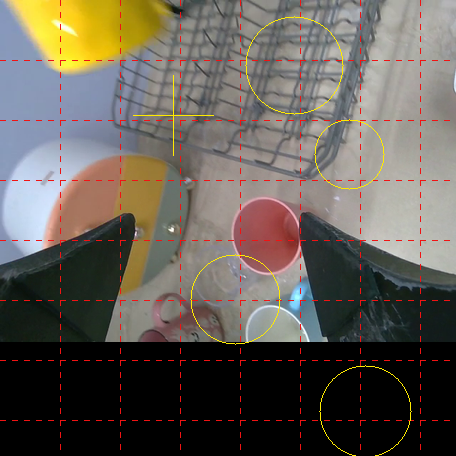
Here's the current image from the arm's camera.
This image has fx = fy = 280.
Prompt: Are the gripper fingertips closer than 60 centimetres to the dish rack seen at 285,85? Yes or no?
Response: Yes.

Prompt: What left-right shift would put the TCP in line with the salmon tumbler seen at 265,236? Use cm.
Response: right: 5.5

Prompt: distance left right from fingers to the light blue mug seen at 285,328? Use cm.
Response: right: 9.1

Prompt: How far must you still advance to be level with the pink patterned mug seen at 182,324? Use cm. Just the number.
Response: 3.5

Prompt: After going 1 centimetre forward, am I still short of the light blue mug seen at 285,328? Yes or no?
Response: Yes.

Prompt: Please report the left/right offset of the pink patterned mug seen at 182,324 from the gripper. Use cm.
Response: left: 6.9

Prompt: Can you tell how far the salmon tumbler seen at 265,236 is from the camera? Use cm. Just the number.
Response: 38.1

